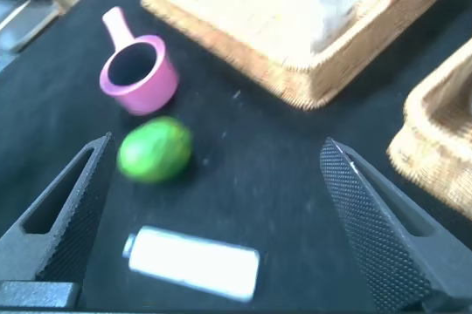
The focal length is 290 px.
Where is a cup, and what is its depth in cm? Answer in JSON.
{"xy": [139, 61], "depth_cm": 40.2}
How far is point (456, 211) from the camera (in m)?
0.213
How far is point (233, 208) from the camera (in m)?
0.283
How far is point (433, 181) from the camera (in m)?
0.213
